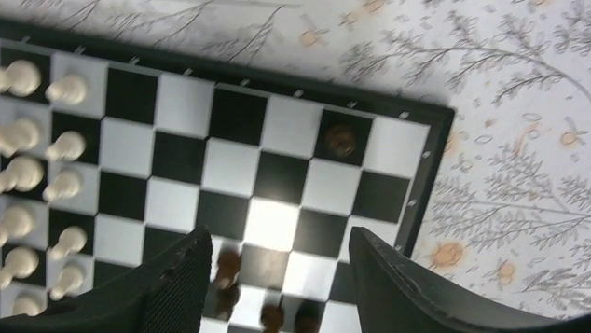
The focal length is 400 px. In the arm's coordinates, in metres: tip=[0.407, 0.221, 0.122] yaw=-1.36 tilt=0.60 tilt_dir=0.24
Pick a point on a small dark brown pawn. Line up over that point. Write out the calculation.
Small dark brown pawn: at (272, 314)
Spot straight below the gripper: (286, 168)
Error right in the image ≈ -0.010 m
Error up in the image ≈ -0.099 m
Image right, in the arm's axes = (cos(yaw), sin(yaw)) = (cos(-1.36), sin(-1.36)) = (0.209, -0.978)
Image up, in the arm's axes = (-sin(yaw), cos(yaw)) = (0.978, 0.209)
Move = error right × image right + error up × image up = -0.010 × (0.209, -0.978) + (-0.099) × (0.978, 0.209) = (-0.099, -0.011) m
New position = tip + move = (0.407, 0.221) + (-0.099, -0.011) = (0.308, 0.210) m
Length of the move = √((-0.099)² + (-0.011)²) = 0.100 m
Already lined up (within 0.02 m)? 0.100 ≥ 0.02, so no
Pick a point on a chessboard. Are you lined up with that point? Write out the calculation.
Chessboard: at (146, 143)
Spot straight below the gripper: (286, 168)
Error right in the image ≈ -0.084 m
Error up in the image ≈ 0.017 m
Image right, in the arm's axes = (cos(yaw), sin(yaw)) = (cos(-1.36), sin(-1.36)) = (0.209, -0.978)
Image up, in the arm's axes = (-sin(yaw), cos(yaw)) = (0.978, 0.209)
Move = error right × image right + error up × image up = -0.084 × (0.209, -0.978) + 0.017 × (0.978, 0.209) = (-0.001, 0.086) m
New position = tip + move = (0.407, 0.221) + (-0.001, 0.086) = (0.406, 0.307) m
Length of the move = √((-0.001)² + 0.086²) = 0.086 m
Lined up (within 0.02 m)? 0.086 ≥ 0.02, so no
